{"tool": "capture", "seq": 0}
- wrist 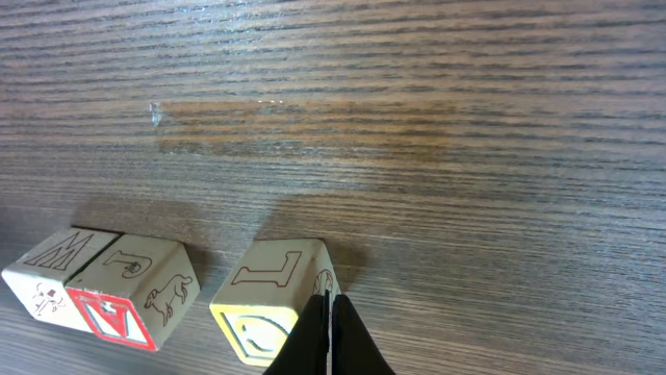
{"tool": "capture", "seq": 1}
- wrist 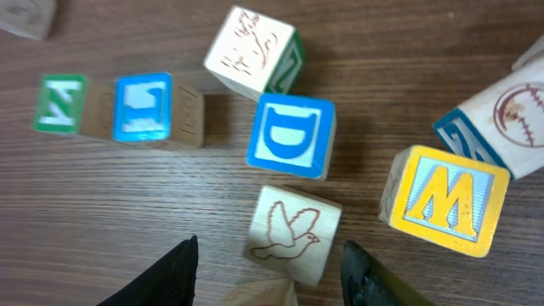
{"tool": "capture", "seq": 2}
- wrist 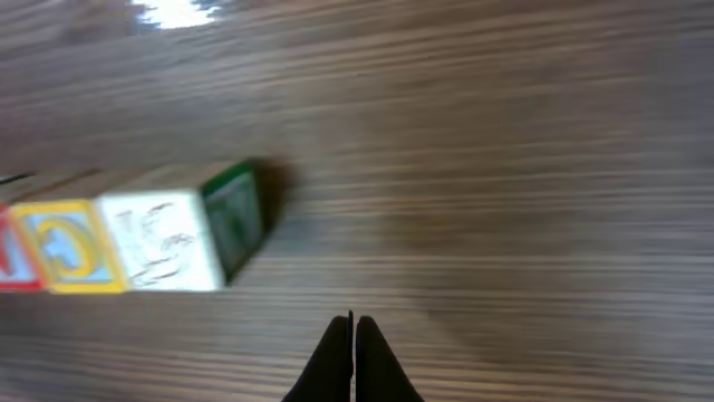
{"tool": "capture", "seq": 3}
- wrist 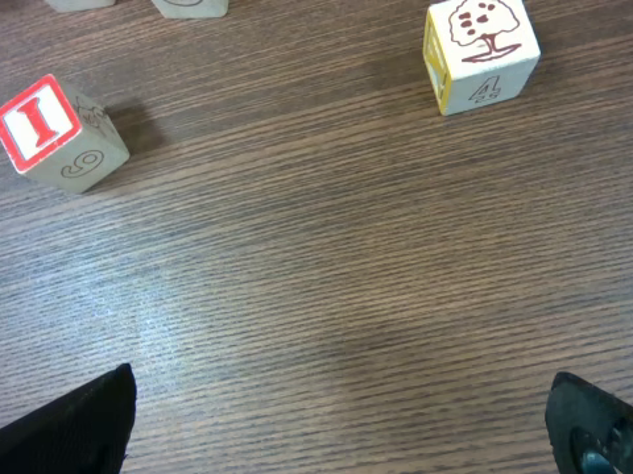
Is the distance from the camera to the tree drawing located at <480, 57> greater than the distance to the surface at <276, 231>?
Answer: no
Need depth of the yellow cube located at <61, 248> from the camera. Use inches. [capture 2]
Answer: 3.9
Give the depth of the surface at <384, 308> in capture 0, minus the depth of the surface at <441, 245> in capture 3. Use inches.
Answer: -1.4
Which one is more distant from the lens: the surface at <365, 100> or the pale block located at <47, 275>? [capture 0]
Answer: pale block located at <47, 275>
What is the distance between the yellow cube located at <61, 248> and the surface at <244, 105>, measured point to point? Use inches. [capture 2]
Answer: 2.5
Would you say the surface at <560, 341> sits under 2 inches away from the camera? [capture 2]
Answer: no
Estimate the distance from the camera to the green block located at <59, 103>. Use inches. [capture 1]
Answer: 5.5
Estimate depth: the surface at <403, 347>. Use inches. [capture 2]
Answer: 5.0
